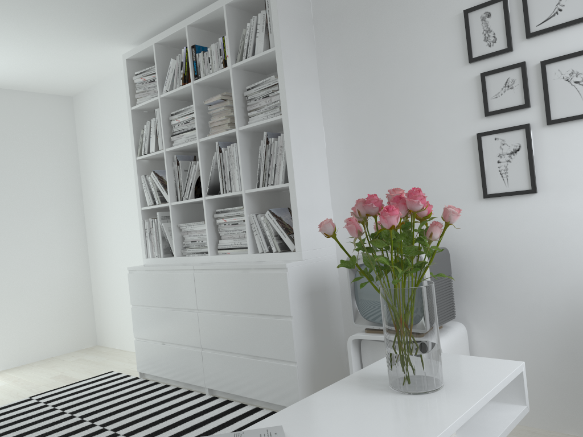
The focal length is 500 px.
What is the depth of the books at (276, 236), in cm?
296.4
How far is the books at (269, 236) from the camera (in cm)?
299.4
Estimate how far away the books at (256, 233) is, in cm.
306.7
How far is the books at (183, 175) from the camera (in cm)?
359.5
